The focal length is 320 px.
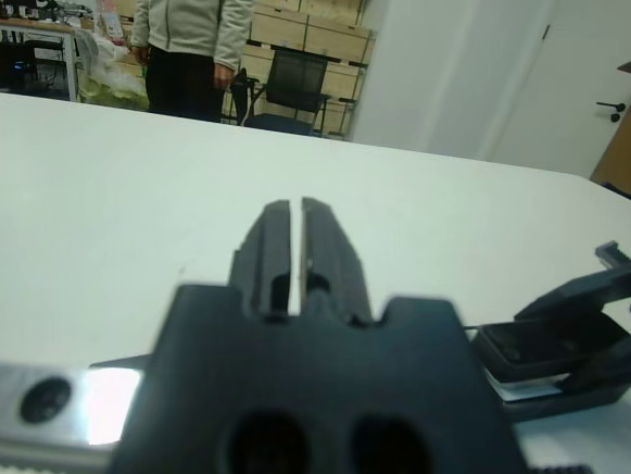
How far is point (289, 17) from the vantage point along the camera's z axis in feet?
7.812

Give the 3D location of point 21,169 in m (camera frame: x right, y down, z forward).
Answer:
(-0.318, -0.073, 0.322)

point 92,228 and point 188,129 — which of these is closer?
point 92,228

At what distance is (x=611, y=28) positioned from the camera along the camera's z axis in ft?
5.470

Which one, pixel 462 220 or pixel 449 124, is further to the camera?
pixel 449 124

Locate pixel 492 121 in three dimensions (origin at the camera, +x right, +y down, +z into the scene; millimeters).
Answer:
(1338, -878, 2495)

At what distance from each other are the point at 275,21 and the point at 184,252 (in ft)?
8.869

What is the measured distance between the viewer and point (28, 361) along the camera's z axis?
14.7 cm

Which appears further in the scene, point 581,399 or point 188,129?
point 188,129

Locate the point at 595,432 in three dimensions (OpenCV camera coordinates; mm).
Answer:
(154, 108, 180)

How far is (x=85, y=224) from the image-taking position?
0.839 feet

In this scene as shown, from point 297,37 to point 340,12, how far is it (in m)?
0.500

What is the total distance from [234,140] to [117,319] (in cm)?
44.6

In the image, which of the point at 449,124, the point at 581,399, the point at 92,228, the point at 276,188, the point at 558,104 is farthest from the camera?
the point at 449,124

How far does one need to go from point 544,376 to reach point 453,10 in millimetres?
2732

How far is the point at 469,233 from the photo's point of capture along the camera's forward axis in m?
0.394

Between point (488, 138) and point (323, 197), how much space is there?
103.19 inches

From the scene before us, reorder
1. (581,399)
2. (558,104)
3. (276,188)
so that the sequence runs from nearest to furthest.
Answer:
(581,399) → (276,188) → (558,104)

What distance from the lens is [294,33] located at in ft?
7.983

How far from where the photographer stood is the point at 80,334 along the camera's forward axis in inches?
6.58

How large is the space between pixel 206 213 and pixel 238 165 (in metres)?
0.165

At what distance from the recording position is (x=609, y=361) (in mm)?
176

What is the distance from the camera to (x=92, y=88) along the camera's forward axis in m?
1.705
